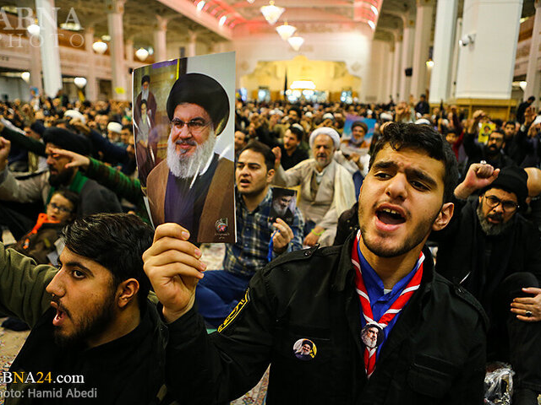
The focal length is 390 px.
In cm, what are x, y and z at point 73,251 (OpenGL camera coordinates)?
(-65, -16, -132)

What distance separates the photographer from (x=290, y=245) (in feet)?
7.68

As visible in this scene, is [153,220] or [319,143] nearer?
[153,220]

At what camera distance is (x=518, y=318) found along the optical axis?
2.20 metres

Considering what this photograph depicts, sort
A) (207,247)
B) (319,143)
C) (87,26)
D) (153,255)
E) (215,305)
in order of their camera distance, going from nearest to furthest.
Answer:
1. (153,255)
2. (215,305)
3. (319,143)
4. (207,247)
5. (87,26)

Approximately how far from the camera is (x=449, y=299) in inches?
47.9

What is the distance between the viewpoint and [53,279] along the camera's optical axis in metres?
1.30

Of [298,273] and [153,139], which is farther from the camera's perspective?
[298,273]

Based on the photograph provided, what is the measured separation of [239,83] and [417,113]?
1097 inches

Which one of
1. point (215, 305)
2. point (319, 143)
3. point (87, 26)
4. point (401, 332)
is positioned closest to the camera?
point (401, 332)

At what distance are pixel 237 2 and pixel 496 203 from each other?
28.5 m

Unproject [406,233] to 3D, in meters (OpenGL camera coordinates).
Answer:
(0.40, -0.09, -1.13)

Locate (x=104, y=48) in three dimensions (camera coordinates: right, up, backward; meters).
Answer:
(-7.03, 6.53, -16.80)

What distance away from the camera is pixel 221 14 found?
2889cm

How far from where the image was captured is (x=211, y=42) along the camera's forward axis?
1284 inches

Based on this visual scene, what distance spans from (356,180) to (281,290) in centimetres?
334

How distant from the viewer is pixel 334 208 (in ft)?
12.5

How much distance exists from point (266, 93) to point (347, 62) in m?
7.34

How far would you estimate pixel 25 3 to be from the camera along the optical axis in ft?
50.2

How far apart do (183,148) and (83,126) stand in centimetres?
404

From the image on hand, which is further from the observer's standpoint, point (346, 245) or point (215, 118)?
point (346, 245)

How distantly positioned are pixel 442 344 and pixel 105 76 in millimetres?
29407

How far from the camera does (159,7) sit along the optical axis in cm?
2034
